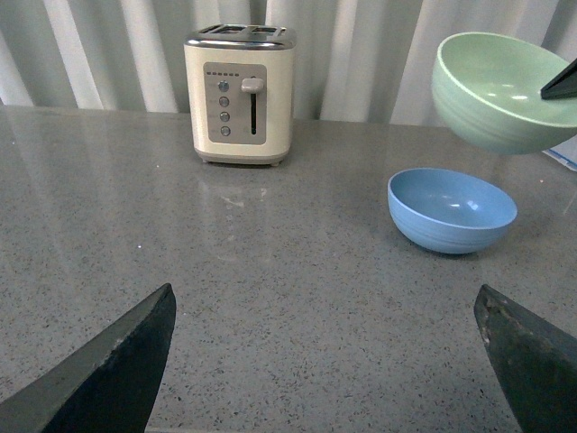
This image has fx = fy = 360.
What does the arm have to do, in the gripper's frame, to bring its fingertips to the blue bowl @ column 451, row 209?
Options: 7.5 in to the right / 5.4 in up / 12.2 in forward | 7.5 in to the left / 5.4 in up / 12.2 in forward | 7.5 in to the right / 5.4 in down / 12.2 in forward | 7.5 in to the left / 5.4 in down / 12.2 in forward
7.5 in to the right / 5.4 in down / 12.2 in forward
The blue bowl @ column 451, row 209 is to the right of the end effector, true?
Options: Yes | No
Yes
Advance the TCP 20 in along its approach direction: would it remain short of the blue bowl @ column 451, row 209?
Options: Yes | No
No
